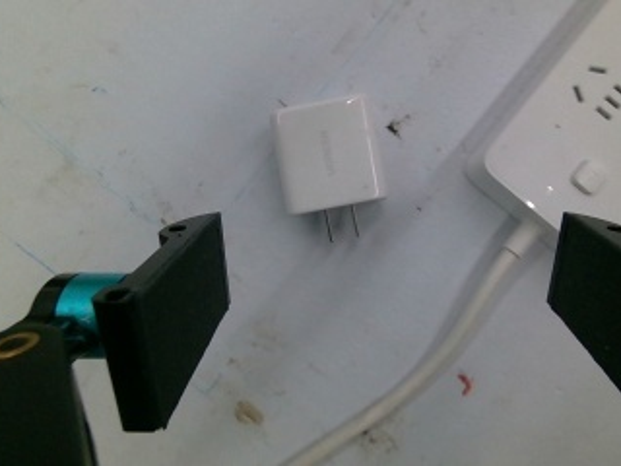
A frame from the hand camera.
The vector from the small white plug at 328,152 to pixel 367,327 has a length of 9.0 cm.
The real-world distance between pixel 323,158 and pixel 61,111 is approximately 14.2 cm.
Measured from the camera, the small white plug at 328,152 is 18.9 cm away.
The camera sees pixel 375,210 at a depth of 21.3 cm.
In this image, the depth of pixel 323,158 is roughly 18.9 cm.
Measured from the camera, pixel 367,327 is 21.3 cm away.
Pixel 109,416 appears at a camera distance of 22.7 cm.
